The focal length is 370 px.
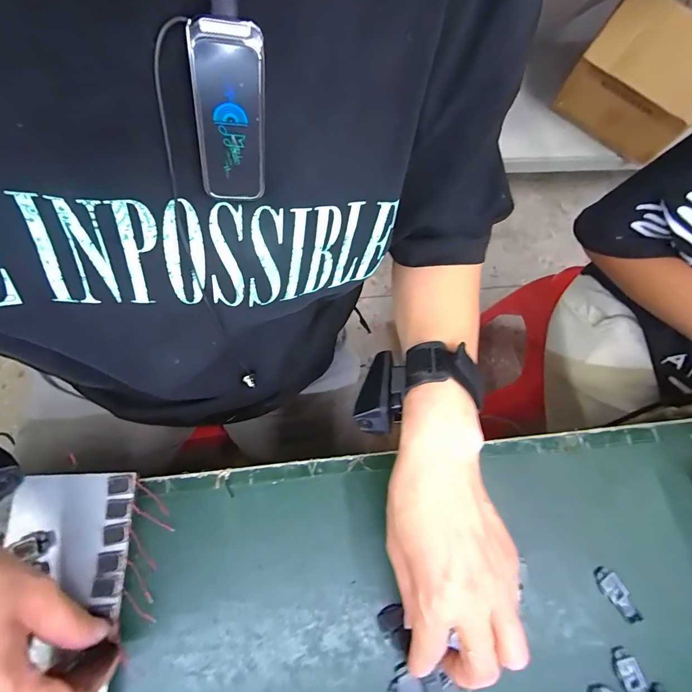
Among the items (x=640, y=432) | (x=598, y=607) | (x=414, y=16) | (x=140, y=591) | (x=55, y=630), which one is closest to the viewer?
(x=414, y=16)

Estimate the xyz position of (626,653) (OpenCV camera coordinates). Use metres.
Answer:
(0.203, 0.223, 0.281)

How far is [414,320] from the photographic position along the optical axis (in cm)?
30.7

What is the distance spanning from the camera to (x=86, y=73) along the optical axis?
12.8cm

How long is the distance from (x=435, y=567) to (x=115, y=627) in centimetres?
21.4

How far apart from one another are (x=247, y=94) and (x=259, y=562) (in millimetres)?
292

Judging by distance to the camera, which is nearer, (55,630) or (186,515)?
(55,630)

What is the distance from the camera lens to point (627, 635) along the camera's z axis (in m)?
0.29

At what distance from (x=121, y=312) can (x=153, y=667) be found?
0.782ft

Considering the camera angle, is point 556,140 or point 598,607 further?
point 556,140

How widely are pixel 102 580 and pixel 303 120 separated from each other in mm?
313

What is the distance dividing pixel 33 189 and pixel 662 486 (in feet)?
1.56

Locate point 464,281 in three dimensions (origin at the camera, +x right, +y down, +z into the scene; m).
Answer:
(0.099, -0.055, 0.315)

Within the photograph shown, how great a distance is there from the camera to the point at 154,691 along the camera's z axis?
250mm

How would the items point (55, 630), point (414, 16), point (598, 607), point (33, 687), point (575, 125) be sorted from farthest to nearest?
point (575, 125)
point (598, 607)
point (55, 630)
point (33, 687)
point (414, 16)

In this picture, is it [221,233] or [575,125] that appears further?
[575,125]

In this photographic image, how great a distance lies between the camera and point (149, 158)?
153 millimetres

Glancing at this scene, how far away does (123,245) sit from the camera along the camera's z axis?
0.18 meters

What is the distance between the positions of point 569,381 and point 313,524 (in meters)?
0.49

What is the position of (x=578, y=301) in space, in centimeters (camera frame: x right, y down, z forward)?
(37.1, -7.2, 60.2)

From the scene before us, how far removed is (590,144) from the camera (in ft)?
3.61

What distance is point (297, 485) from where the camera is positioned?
0.30m

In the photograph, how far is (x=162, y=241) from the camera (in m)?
0.19
